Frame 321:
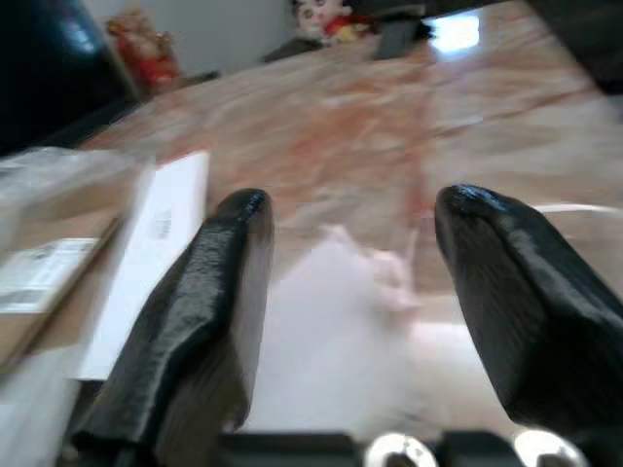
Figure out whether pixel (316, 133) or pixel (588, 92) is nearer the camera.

pixel (588, 92)

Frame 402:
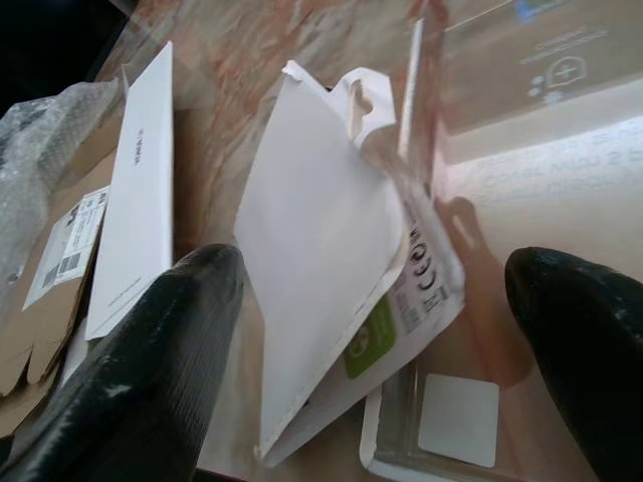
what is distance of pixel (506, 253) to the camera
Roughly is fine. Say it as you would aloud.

one hundred nineteen millimetres

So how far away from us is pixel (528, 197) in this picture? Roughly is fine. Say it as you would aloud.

one hundred twenty-two millimetres

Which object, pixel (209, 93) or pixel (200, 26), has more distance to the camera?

pixel (200, 26)

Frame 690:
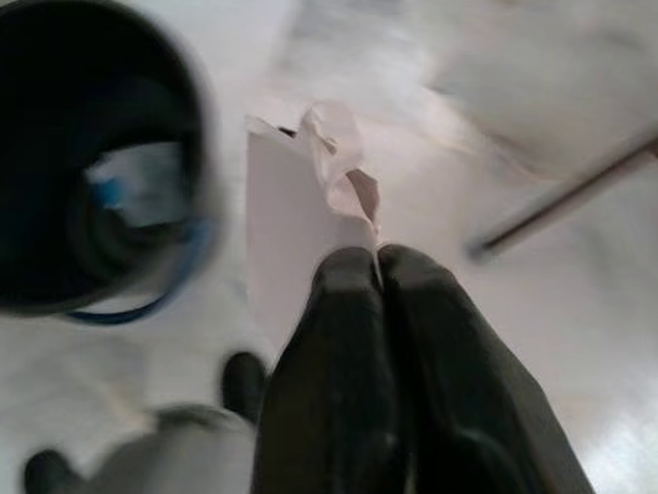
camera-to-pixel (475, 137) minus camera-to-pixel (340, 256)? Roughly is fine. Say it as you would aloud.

six hundred eighty millimetres

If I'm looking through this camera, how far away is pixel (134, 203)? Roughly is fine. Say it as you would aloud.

six hundred sixty-one millimetres

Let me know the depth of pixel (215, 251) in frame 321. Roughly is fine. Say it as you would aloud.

sixty-five millimetres

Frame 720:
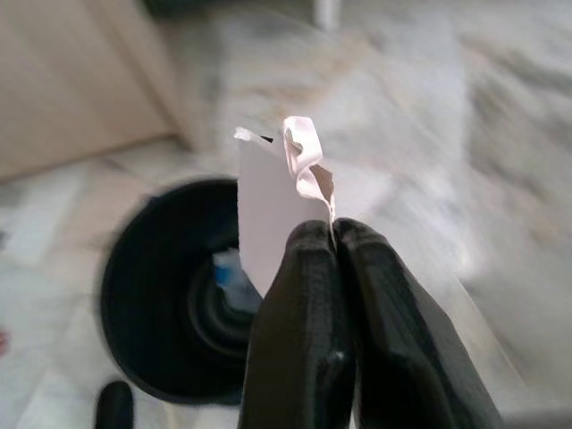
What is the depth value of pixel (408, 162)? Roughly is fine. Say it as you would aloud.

eight hundred seven millimetres

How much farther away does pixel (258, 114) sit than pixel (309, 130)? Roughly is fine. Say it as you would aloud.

seven hundred thirty-seven millimetres

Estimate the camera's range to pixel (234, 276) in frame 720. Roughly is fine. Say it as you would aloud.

seven hundred thirty-eight millimetres

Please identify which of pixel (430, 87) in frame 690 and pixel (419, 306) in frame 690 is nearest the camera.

pixel (419, 306) in frame 690

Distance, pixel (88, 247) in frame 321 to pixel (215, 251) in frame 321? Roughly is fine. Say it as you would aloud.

three hundred sixty-one millimetres

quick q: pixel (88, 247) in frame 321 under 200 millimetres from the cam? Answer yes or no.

no

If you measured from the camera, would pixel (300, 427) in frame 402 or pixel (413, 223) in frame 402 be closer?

pixel (413, 223) in frame 402

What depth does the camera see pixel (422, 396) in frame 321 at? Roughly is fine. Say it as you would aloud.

one hundred sixty-seven millimetres

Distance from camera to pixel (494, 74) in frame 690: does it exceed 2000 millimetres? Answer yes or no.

no

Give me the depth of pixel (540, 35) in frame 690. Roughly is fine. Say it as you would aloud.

eight hundred five millimetres

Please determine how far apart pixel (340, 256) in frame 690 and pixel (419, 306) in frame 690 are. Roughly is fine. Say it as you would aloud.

twenty-one millimetres

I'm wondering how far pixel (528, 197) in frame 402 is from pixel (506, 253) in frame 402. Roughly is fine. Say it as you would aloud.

nineteen millimetres

